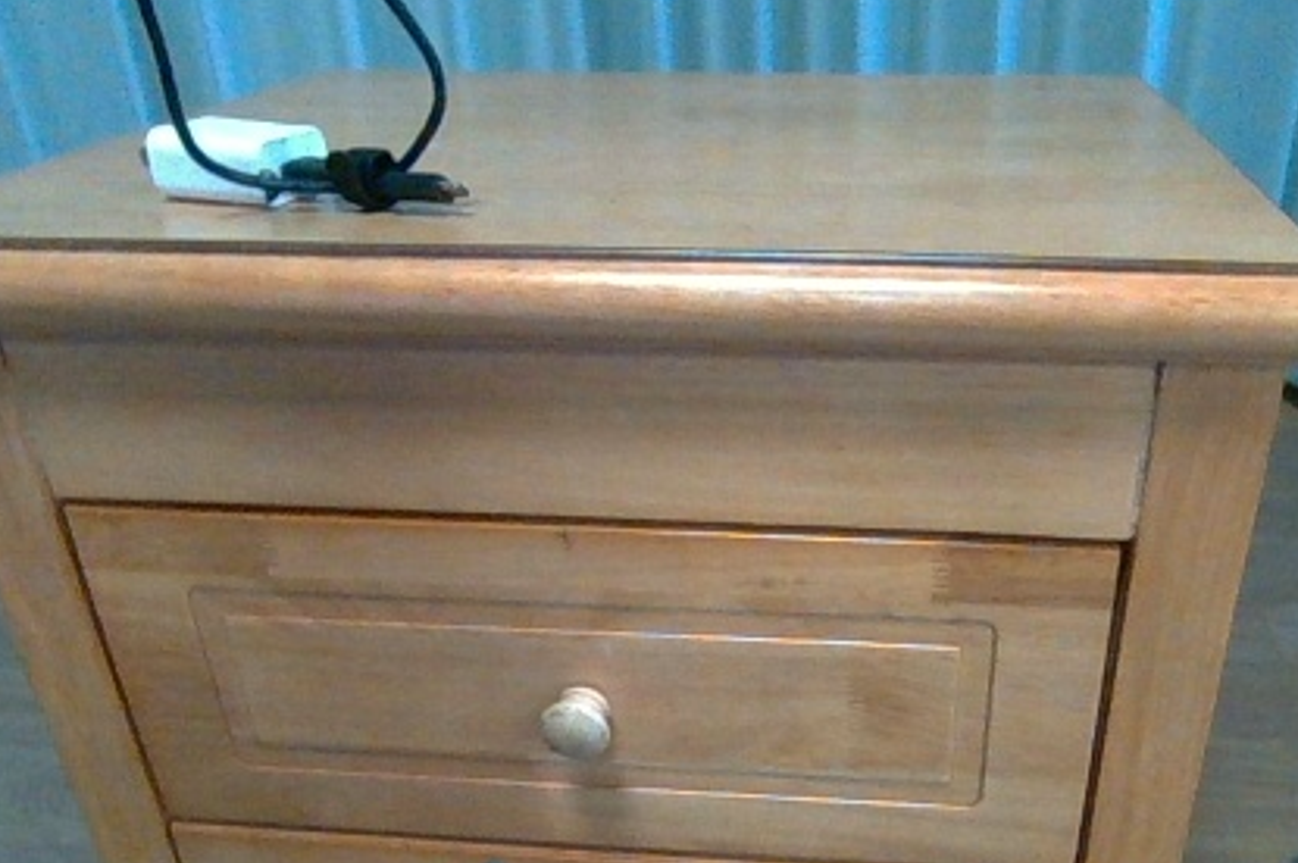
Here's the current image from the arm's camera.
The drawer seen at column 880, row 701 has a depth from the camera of 44.1 centimetres.
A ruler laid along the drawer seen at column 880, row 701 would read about 36.4 centimetres.
